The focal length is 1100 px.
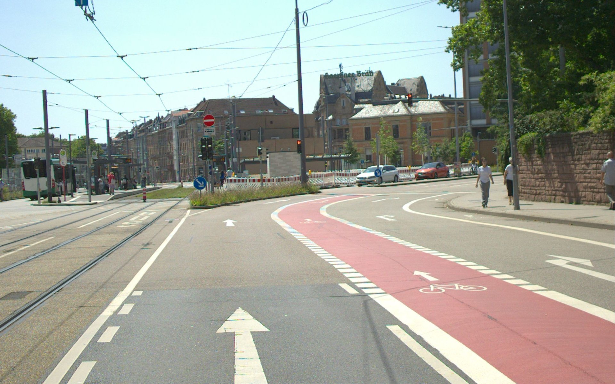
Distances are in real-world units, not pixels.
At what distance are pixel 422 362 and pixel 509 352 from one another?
0.83 m

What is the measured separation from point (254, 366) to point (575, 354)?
8.33ft

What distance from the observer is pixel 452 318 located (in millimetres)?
10860

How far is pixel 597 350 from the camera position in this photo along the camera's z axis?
889cm

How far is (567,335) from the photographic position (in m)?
9.59

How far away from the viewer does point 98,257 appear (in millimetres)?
20674

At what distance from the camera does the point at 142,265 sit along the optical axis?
18398mm

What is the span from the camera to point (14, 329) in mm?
11078

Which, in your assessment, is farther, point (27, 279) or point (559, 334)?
point (27, 279)

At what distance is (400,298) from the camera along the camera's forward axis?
12.6 metres

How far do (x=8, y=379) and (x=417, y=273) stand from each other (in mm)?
8362

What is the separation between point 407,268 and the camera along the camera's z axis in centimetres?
1639

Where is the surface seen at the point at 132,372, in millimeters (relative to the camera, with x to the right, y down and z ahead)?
(-1309, 1391, 8311)

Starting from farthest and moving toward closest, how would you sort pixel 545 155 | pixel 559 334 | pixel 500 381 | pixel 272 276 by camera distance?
1. pixel 545 155
2. pixel 272 276
3. pixel 559 334
4. pixel 500 381

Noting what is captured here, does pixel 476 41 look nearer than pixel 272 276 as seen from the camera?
No

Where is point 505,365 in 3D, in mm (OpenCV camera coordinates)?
(1484, 1313, 8152)

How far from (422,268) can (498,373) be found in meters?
8.10

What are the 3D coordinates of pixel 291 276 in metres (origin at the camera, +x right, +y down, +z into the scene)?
(-0.20, 1.26, 15.80)

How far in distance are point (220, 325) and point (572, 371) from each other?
387cm

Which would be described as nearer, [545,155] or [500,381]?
[500,381]

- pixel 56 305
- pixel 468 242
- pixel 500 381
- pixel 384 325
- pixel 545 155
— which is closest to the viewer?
pixel 500 381

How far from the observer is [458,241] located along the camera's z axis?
2231 centimetres

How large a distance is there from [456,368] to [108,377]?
2594 mm
